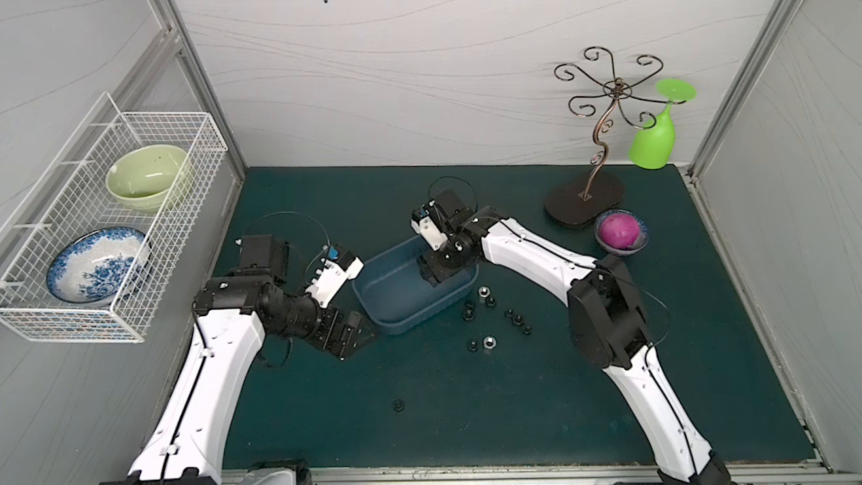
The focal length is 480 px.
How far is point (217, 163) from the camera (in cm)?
79.3
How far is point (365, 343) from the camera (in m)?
0.717
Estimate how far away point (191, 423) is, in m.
0.432
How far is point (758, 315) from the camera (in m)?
1.032
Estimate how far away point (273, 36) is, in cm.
98.2
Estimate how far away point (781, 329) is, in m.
0.975
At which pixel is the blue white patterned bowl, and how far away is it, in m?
(96, 267), 0.652 m
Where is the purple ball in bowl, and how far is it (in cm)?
(622, 233), 102.1 cm
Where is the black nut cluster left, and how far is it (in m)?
(469, 315), 0.964 m
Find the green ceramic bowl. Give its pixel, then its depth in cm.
(142, 179), 73.2 cm
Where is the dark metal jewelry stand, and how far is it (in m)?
(573, 210), 1.136 m
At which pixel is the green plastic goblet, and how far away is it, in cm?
(651, 147), 96.7 cm
